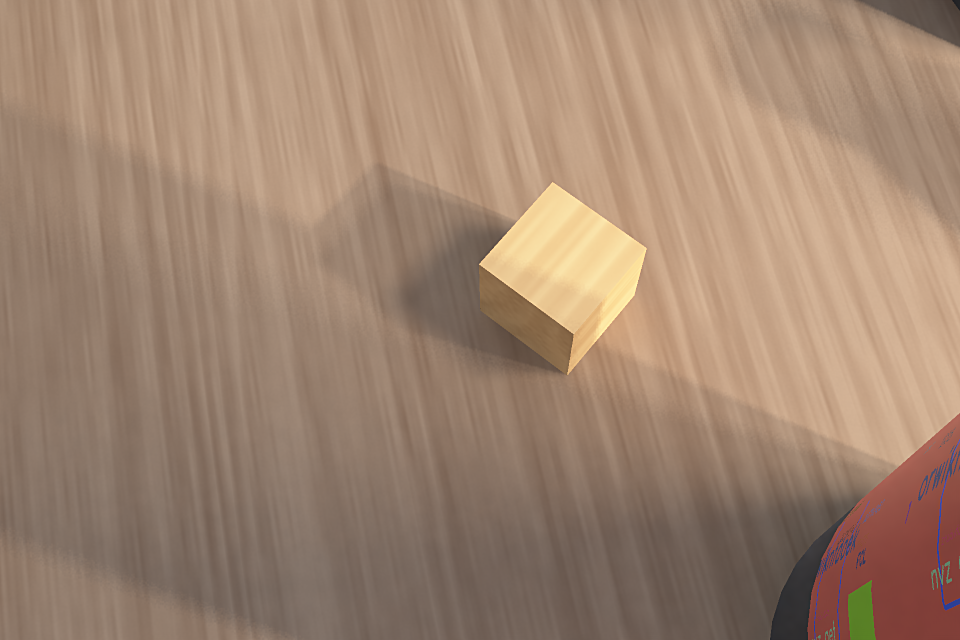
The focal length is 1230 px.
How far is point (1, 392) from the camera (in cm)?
31.9
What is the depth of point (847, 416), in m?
0.31
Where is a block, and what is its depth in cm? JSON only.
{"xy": [559, 277], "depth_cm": 29.8}
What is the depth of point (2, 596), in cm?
29.9
